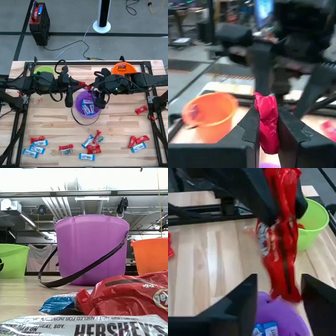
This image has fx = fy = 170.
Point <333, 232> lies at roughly 603 millimeters from the camera.
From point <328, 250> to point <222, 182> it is 521 millimeters.
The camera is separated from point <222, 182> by 112 millimeters.
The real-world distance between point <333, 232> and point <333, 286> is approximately 227 millimeters.
